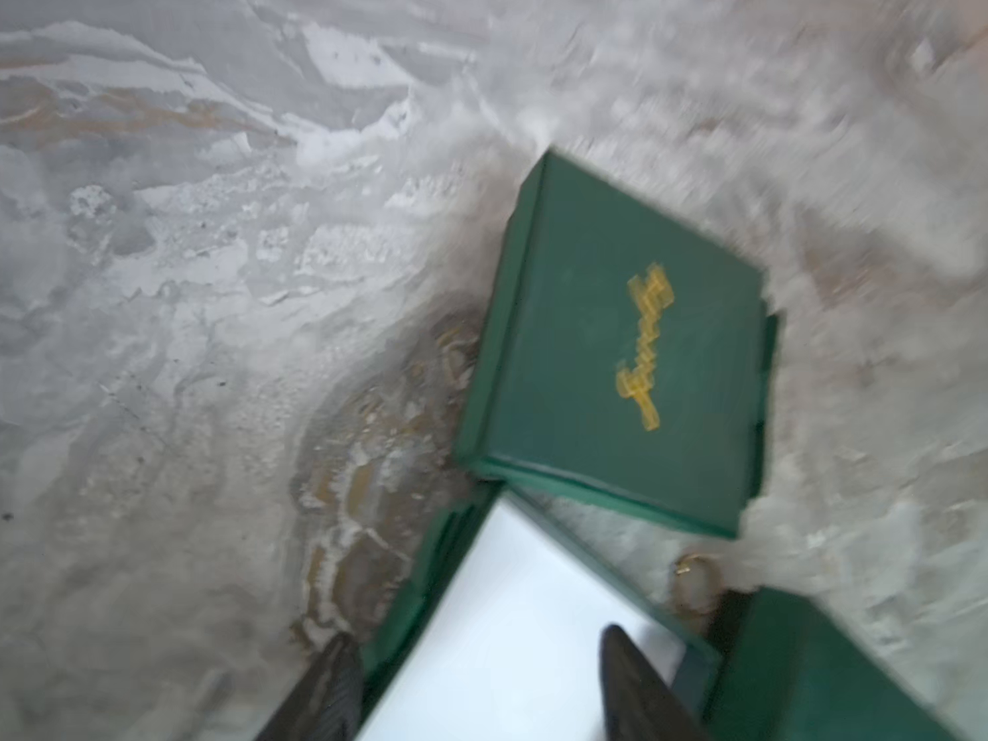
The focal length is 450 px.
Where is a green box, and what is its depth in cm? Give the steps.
Position in the image: (625, 305)
Edge pixels: (594, 503), (670, 217)
Apparent size = sqrt((670 - 594)^2 + (503 - 217)^2) = 296 px
True size ≈ 8.2 cm
Distance from the camera = focal length * true size / apparent size = 450 * 8.2 / 296 = 12.5 cm
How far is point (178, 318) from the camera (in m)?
0.117
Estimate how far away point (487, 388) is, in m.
0.111
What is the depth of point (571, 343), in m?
0.116
